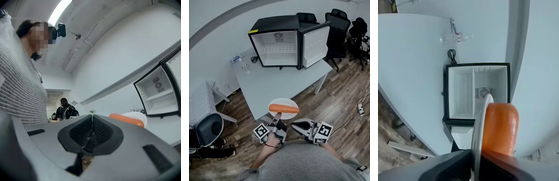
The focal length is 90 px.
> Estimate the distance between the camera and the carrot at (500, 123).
That's 4.1 inches.
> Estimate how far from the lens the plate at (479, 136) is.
Its depth is about 3.6 inches.
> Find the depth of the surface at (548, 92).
The surface at (548, 92) sits about 43.0 inches away.
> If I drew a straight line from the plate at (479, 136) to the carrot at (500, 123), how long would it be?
I get 1.2 inches.
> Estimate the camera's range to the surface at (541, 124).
About 60.7 inches from the camera.
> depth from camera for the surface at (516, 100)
The camera is 50.7 inches from the surface at (516, 100).
